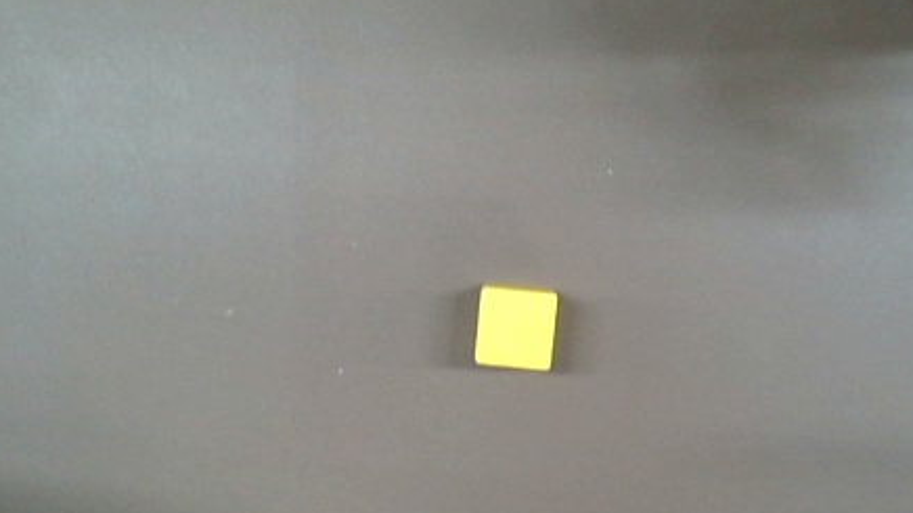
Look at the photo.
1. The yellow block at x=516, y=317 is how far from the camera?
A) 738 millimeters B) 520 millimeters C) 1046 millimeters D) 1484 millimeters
B) 520 millimeters
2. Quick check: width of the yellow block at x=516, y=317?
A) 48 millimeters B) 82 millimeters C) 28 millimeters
A) 48 millimeters
